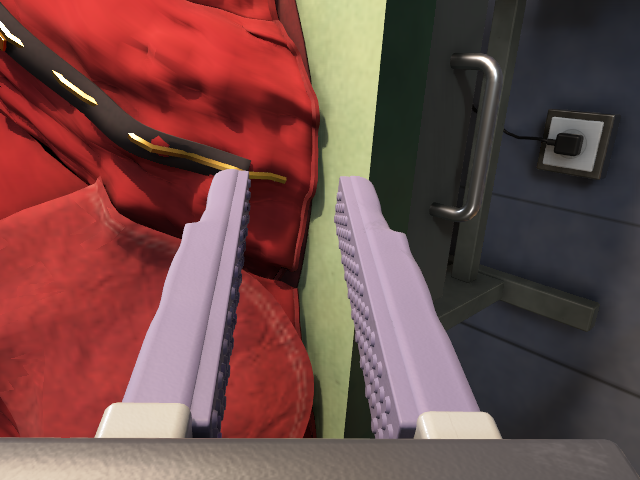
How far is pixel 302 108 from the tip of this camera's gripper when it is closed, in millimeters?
130

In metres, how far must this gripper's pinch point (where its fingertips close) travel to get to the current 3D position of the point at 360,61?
0.132

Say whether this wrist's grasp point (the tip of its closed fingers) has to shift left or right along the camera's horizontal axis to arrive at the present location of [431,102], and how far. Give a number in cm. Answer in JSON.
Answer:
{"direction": "right", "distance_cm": 8.0}

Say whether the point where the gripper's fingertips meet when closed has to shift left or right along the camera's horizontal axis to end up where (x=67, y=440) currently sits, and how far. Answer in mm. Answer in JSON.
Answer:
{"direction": "left", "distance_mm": 21}

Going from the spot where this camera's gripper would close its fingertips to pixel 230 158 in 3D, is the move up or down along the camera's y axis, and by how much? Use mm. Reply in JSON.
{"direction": "up", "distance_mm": 30}

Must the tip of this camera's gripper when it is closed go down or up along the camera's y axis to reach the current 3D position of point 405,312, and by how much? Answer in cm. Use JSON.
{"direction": "down", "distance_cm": 3.0}

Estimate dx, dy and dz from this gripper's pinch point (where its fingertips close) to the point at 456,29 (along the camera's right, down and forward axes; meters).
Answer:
(0.096, -0.119, 0.150)

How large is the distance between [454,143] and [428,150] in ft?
0.108

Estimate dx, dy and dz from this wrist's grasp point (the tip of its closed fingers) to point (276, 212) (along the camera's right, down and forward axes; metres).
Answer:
(-0.018, -0.002, 0.142)

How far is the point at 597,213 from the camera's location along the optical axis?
895mm

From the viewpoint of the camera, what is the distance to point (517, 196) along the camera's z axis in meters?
0.992

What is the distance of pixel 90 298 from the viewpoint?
0.273 metres

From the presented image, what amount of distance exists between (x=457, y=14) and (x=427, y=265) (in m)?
0.172

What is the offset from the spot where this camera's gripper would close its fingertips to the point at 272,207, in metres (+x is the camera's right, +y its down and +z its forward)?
(-0.020, -0.005, 0.141)

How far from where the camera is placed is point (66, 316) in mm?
268

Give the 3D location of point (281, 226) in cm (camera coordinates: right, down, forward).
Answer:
(-2.4, -0.8, 30.9)

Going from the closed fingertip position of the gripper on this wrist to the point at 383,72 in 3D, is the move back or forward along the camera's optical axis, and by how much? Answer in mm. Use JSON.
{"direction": "forward", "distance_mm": 95}

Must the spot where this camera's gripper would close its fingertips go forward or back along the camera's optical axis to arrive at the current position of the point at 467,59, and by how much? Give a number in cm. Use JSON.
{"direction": "forward", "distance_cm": 14.6}

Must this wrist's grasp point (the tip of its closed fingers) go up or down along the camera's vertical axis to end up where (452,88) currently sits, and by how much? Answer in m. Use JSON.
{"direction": "up", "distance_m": 0.086}

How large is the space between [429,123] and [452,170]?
0.052m
